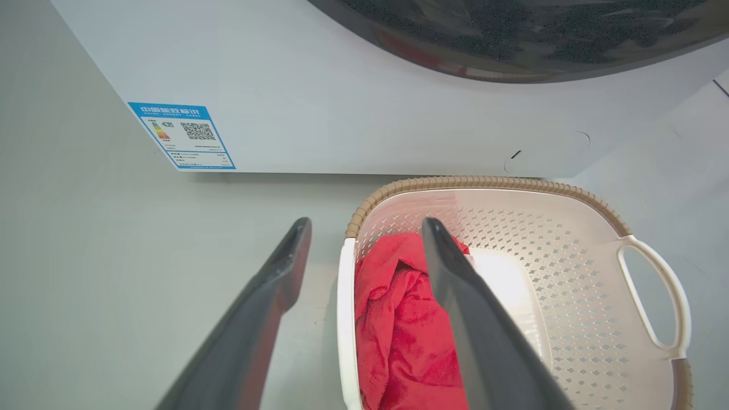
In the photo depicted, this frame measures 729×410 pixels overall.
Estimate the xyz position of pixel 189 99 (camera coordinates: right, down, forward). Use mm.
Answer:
(-155, -105, 241)

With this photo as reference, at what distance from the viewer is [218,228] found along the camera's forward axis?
1.139 ft

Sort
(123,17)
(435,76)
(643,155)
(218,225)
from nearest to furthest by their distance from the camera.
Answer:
(123,17)
(435,76)
(218,225)
(643,155)

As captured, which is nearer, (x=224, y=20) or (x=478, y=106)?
(x=224, y=20)

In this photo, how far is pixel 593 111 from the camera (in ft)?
0.990

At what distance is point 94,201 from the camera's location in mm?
332

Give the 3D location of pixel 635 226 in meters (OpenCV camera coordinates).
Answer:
(0.477, 0.015, 0.472)

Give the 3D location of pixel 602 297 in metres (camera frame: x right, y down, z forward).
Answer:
(0.255, 0.086, 0.290)

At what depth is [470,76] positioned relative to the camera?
212 mm

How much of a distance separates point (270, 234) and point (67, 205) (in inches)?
9.81

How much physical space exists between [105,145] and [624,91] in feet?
2.061

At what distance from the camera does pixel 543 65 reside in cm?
20.0

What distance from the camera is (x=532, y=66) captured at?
0.200m

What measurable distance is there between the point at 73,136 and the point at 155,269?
0.237 m

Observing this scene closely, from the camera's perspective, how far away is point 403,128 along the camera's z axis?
305mm

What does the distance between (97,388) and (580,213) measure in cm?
52.6

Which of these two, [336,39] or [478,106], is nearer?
[336,39]

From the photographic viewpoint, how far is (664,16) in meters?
0.172

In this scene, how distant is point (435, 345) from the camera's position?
0.222 m

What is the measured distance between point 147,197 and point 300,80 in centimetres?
26.3

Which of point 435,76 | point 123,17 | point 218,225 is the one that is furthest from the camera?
point 218,225

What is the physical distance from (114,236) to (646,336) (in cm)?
57.6
